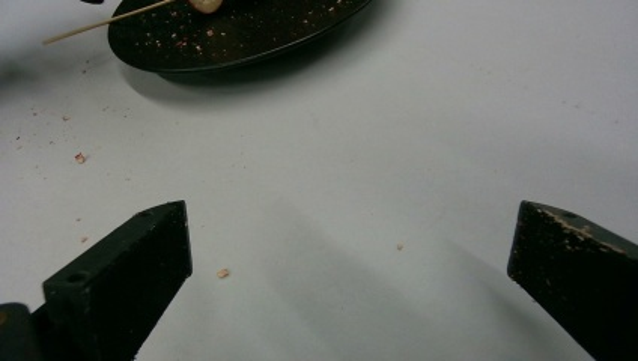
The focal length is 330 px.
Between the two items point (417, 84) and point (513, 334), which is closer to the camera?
point (513, 334)

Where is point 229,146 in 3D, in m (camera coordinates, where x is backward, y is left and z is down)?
(-0.170, 0.046, -0.018)

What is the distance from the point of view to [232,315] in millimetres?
118

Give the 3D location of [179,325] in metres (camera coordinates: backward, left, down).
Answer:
(-0.120, 0.051, 0.054)

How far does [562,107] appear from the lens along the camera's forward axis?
0.144m

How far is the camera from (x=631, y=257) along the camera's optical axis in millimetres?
55

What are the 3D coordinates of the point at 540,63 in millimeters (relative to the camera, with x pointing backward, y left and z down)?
(-162, -111, -58)

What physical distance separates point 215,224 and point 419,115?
0.353 feet

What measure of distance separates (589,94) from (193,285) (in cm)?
18.9

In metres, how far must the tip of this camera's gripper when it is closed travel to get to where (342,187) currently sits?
0.030

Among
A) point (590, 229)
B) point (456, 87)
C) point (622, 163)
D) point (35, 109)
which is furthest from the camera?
point (35, 109)

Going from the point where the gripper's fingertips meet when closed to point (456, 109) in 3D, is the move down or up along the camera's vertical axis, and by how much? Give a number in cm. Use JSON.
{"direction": "up", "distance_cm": 4.0}

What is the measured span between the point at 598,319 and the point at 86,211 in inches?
7.77

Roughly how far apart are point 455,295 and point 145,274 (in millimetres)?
92

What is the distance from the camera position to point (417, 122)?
155mm

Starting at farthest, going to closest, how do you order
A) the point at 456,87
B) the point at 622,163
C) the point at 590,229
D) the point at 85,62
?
the point at 85,62 > the point at 456,87 > the point at 622,163 > the point at 590,229

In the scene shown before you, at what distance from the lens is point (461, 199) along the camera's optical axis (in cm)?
12.7

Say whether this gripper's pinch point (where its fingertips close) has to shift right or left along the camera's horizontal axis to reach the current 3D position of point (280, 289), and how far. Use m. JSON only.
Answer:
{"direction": "left", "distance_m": 0.023}

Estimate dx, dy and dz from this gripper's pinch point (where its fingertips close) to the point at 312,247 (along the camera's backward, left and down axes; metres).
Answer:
(-0.016, 0.011, 0.020)

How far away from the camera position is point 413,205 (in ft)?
0.427

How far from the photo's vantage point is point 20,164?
19.6cm

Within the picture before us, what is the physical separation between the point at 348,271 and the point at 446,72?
0.387 ft

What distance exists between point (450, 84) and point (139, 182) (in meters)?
0.167

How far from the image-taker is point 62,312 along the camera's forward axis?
0.173ft

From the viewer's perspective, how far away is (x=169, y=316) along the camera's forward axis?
122mm

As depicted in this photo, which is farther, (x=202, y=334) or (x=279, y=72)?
(x=279, y=72)
